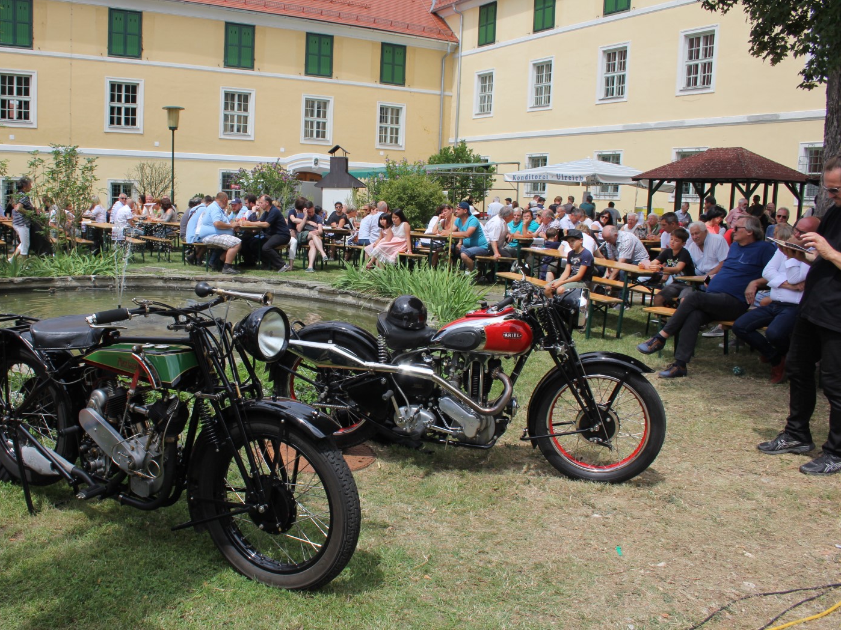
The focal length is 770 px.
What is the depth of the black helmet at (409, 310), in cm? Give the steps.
Opposite edges: (386, 312), (427, 312)
Physical size: about 24.3 cm
Apparent size = 427 - 386 = 41 px
Distance from the camera = focal length * physical size / apparent size = 770 * 24.3 / 41 = 456.4 cm
